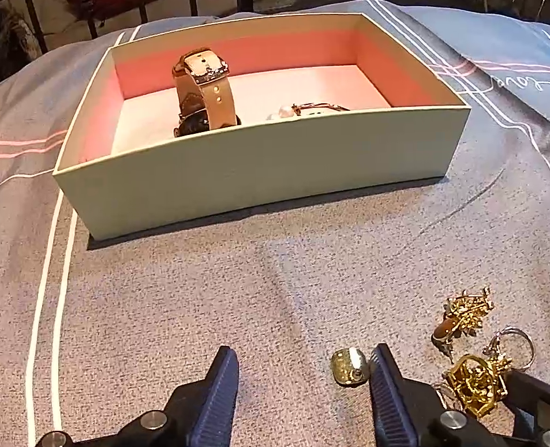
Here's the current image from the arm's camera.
distance from the spot at pixel 163,299 to the tan-strapped watch @ 203,87 in cm? Roughly is fine.
Answer: 10 centimetres
Depth of the grey striped bed cover @ 365,266 from the viewer in cm? Roughly is fine.
Answer: 15 centimetres
How far is the spot at pixel 273,373 from me, looking through this camera in cm? Roughly is fine.
Answer: 12 centimetres
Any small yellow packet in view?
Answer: No
